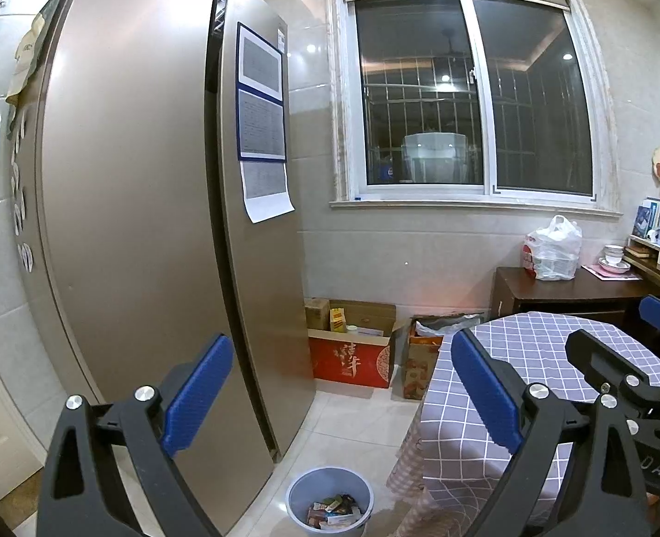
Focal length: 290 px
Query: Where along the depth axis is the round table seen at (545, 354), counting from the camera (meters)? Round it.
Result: That's 0.46 meters.
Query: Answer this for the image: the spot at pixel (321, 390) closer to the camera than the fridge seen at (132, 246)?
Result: no
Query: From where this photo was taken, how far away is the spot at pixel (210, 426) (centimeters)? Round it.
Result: Its depth is about 63 centimeters.
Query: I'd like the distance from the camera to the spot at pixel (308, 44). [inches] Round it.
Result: The depth is 47 inches.
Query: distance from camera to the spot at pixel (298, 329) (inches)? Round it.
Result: Close to 46 inches.
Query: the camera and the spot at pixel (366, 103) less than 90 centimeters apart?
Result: no
